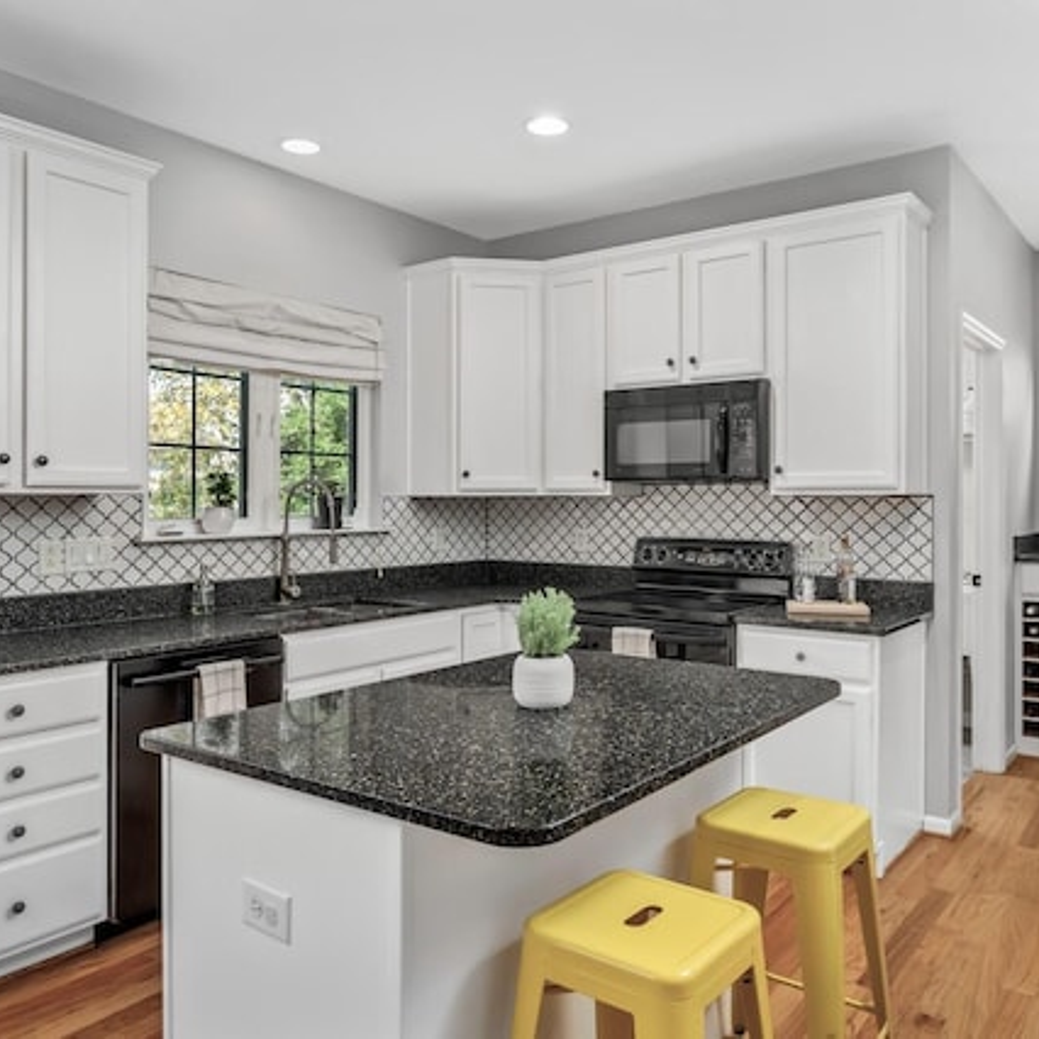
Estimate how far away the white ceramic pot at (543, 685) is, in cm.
197.4
